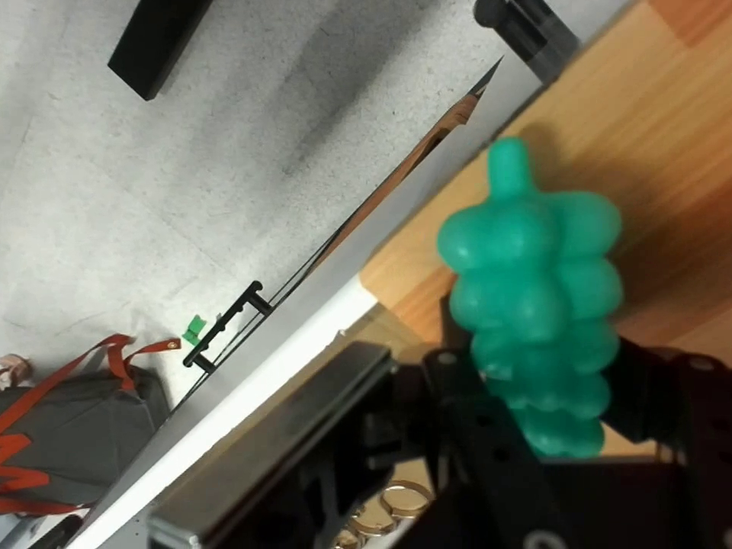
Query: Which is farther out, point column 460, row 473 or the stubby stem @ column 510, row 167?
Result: The stubby stem @ column 510, row 167.
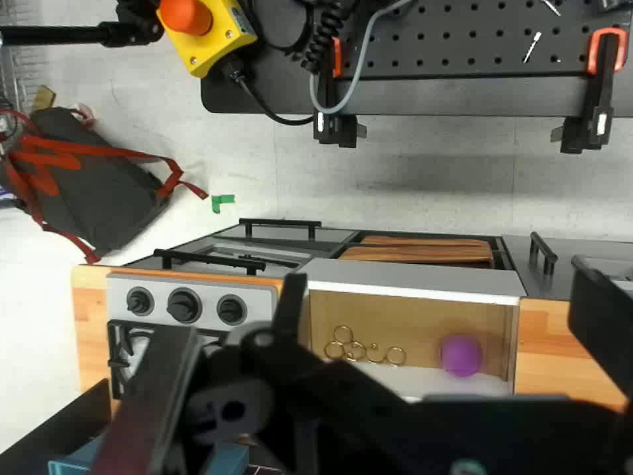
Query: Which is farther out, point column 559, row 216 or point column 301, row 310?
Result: Point column 559, row 216.
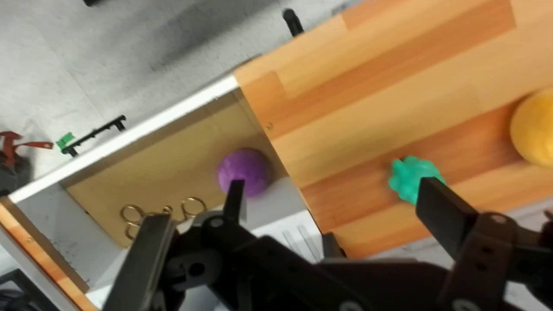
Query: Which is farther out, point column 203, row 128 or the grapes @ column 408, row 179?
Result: Point column 203, row 128.
